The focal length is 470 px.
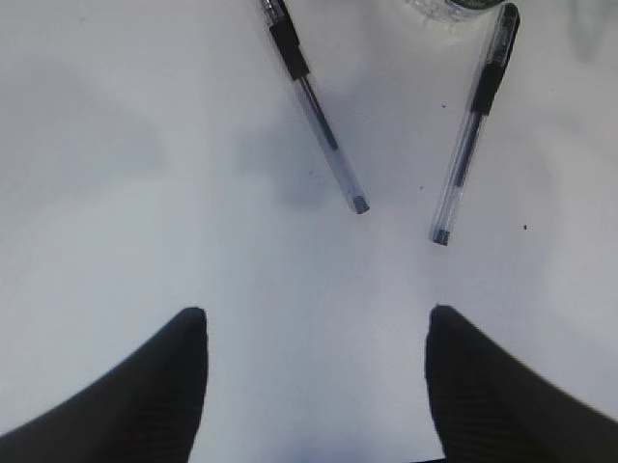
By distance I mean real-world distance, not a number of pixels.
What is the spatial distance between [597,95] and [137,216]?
0.298 metres

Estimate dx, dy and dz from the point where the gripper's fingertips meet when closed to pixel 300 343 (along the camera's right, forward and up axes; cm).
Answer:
(-0.7, 15.3, -4.2)

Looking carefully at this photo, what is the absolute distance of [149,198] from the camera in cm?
24.9

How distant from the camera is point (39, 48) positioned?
232 mm

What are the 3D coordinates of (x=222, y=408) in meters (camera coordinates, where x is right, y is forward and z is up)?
(-0.048, 0.264, -0.106)

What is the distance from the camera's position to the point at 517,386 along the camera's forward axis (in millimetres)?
83

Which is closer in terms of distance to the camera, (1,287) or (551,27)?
(1,287)

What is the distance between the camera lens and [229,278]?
261 mm

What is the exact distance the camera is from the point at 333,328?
10.95 inches

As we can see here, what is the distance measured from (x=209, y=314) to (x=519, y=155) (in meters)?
0.214

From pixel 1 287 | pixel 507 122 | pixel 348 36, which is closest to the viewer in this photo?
pixel 1 287

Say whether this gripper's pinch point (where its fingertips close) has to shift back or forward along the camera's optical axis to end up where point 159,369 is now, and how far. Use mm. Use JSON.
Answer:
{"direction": "back", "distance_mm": 34}

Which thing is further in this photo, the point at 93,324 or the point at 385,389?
the point at 385,389

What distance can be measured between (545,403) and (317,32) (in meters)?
0.233

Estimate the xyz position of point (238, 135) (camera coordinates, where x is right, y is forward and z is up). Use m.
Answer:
(-0.039, 0.258, 0.044)

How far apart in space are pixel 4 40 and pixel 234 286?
165mm

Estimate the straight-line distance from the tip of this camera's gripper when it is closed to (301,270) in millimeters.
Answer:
151

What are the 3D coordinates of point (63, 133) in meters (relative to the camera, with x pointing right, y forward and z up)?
(-0.122, 0.237, 0.041)

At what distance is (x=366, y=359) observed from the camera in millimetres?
284

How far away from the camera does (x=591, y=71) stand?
314 millimetres

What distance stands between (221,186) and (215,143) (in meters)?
0.023

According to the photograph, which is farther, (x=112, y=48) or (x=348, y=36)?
(x=348, y=36)

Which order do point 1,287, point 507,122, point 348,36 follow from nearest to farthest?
1. point 1,287
2. point 348,36
3. point 507,122

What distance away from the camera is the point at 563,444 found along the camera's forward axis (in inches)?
2.58

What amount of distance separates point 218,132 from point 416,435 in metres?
0.218

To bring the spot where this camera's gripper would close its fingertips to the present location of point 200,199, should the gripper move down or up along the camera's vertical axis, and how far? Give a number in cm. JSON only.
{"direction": "up", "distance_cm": 4.1}

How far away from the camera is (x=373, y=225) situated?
0.281 m
